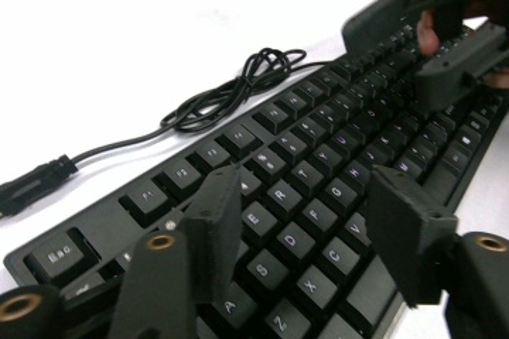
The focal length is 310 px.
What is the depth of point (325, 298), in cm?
12.6
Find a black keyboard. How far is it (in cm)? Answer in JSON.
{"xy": [345, 123], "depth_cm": 20.1}
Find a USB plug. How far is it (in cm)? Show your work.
Pixel: (14, 194)
Endpoints: (18, 178), (30, 202)
Span in pixels = √((30 - 18)² + (202 - 178)²) = 27 px
Real span ≈ 1.3 cm
Depth = focal length · real span / span in pixels = 310 · 1.3 / 27 = 14.9 cm
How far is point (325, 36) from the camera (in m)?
0.296
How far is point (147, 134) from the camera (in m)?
0.171
